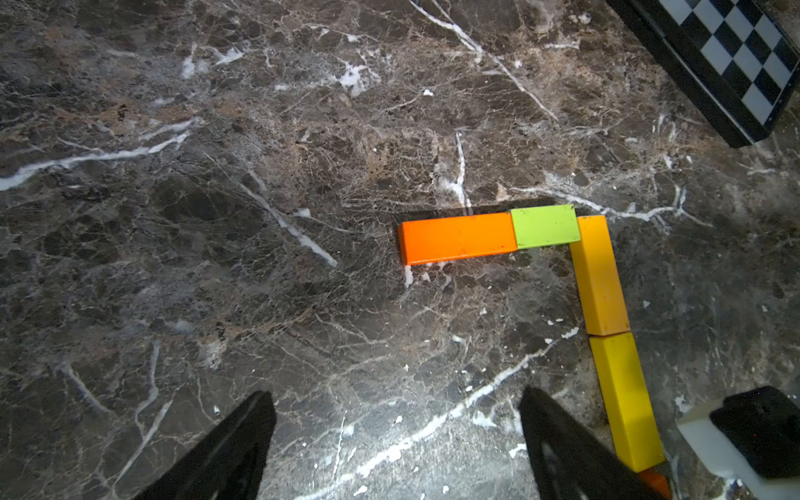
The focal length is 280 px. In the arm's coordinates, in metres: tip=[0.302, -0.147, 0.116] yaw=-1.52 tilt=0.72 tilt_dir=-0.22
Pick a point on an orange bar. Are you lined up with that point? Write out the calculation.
Orange bar: pixel (434, 240)
Where the gripper would land if lowered vertically: (359, 355)
Offset right in the picture ≈ 0.051 m
Offset up in the picture ≈ 0.074 m
Picture right, in the arm's axes = (cos(yaw), sin(yaw)) = (cos(-1.52), sin(-1.52)) = (0.051, -0.999)
Picture up, in the arm's axes = (-sin(yaw), cos(yaw)) = (0.999, 0.051)
Move = offset right × picture right + offset up × picture up = 0.051 × (0.051, -0.999) + 0.074 × (0.999, 0.051) = (0.077, -0.047) m
Goal = tip + move = (0.302, -0.147) + (0.077, -0.047) = (0.379, -0.194) m
Distance to move = √(0.077² + (-0.047)²) = 0.090 m
Lined up (within 0.02 m)? 0.090 ≥ 0.02, so no
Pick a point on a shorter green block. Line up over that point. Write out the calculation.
Shorter green block: pixel (546, 226)
Where the gripper would land if lowered vertically: (359, 355)
Offset right in the picture ≈ 0.145 m
Offset up in the picture ≈ 0.088 m
Picture right, in the arm's axes = (cos(yaw), sin(yaw)) = (cos(-1.52), sin(-1.52)) = (0.051, -0.999)
Picture up, in the arm's axes = (-sin(yaw), cos(yaw)) = (0.999, 0.051)
Move = offset right × picture right + offset up × picture up = 0.145 × (0.051, -0.999) + 0.088 × (0.999, 0.051) = (0.095, -0.140) m
Goal = tip + move = (0.302, -0.147) + (0.095, -0.140) = (0.397, -0.287) m
Distance to move = √(0.095² + (-0.140)²) = 0.169 m
Already lined up (within 0.02 m)? 0.169 ≥ 0.02, so no
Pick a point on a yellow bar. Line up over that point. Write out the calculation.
Yellow bar: pixel (634, 431)
Where the gripper would land if lowered vertically: (359, 355)
Offset right in the picture ≈ 0.206 m
Offset up in the picture ≈ -0.058 m
Picture right, in the arm's axes = (cos(yaw), sin(yaw)) = (cos(-1.52), sin(-1.52)) = (0.051, -0.999)
Picture up, in the arm's axes = (-sin(yaw), cos(yaw)) = (0.999, 0.051)
Move = offset right × picture right + offset up × picture up = 0.206 × (0.051, -0.999) + (-0.058) × (0.999, 0.051) = (-0.047, -0.209) m
Goal = tip + move = (0.302, -0.147) + (-0.047, -0.209) = (0.255, -0.356) m
Distance to move = √((-0.047)² + (-0.209)²) = 0.214 m
Already lined up (within 0.02 m)? 0.214 ≥ 0.02, so no
